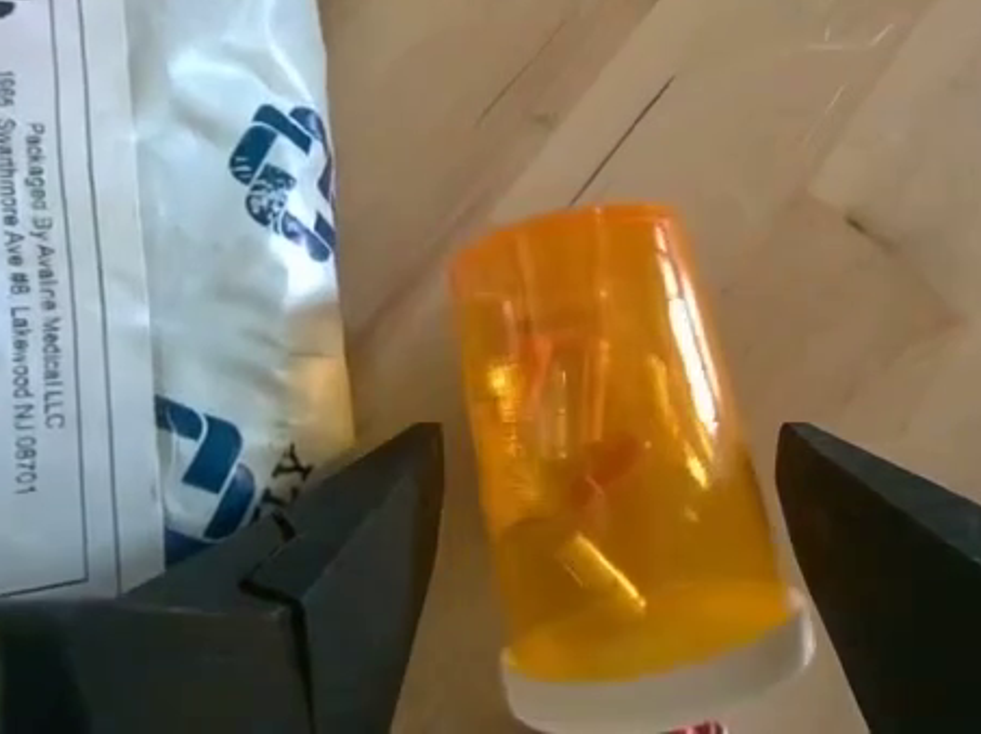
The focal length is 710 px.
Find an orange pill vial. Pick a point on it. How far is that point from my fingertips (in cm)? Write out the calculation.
Where the fingertips would meet: at (632, 466), depth ~ 10.9 cm
Orange pill vial: at (620, 453), depth ~ 9.1 cm
Forward = object depth - fingertip depth = 9.1 - 10.9 = -1.8 cm
Right of the fingertips ~ -0.3 cm
Down from the fingertips ~ -0.5 cm
Total distance = sqrt(forward**2 + right**2 + down**2) = sqrt((-1.8)**2 + (-0.3)**2 + (-0.5)**2) = 1.9 cm
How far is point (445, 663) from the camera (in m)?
0.121
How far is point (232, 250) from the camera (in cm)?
8.8
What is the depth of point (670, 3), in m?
0.136
